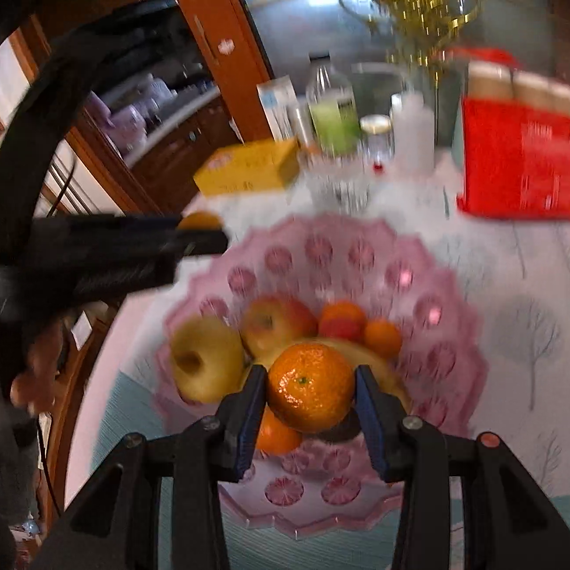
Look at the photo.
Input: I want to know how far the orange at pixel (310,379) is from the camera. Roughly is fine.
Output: 0.10m
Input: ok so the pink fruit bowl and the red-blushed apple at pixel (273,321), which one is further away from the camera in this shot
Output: the red-blushed apple
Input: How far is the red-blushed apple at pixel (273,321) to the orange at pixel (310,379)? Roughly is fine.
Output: 0.12m
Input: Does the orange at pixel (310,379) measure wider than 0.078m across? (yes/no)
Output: no
